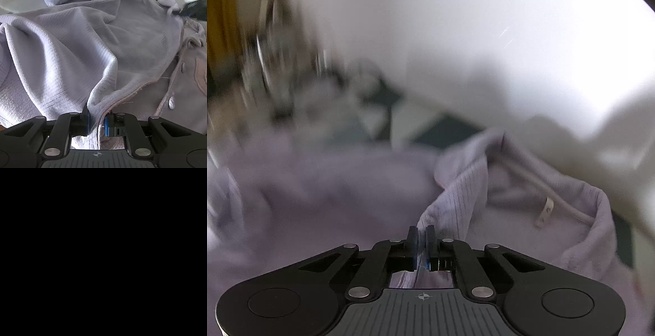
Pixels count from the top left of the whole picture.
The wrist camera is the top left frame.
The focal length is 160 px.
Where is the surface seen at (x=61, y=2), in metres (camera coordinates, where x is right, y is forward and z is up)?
(-0.071, 0.233, 0.138)

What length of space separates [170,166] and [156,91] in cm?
19.9

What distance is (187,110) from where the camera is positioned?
0.823 feet

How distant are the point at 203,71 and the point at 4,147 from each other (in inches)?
16.20

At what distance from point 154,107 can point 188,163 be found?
179 mm

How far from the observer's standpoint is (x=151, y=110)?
221mm

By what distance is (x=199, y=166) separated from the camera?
0.159 feet

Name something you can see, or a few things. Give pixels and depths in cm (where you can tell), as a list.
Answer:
- pale lilac ribbed fleece garment (63,48)
- round pearly button (171,103): 23.2 cm

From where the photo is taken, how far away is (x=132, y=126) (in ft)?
0.281

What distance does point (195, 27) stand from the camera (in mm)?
451

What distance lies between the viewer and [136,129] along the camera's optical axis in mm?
81

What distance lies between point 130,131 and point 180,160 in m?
0.032

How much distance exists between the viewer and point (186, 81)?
285mm

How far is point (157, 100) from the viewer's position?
0.234m

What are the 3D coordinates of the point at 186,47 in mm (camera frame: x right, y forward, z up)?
(200, 330, 84)
